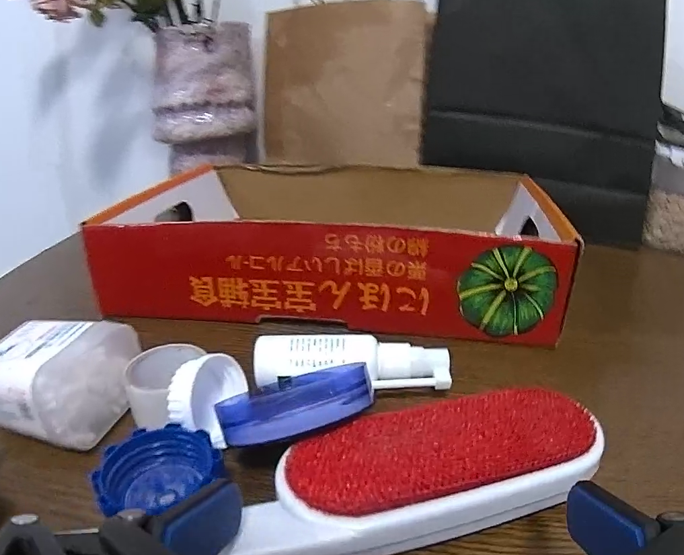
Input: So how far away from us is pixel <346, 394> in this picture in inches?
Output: In this image, the depth of pixel <346, 394> is roughly 7 inches.
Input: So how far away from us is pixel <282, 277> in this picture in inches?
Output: In this image, the depth of pixel <282, 277> is roughly 12 inches.
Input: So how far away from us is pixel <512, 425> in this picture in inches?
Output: In this image, the depth of pixel <512, 425> is roughly 7 inches.
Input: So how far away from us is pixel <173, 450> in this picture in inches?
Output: In this image, the depth of pixel <173, 450> is roughly 7 inches.
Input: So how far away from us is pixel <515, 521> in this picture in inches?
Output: In this image, the depth of pixel <515, 521> is roughly 6 inches.
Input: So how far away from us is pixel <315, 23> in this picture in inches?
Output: In this image, the depth of pixel <315, 23> is roughly 22 inches.
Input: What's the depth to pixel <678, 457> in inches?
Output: The camera sees pixel <678, 457> at a depth of 7 inches.
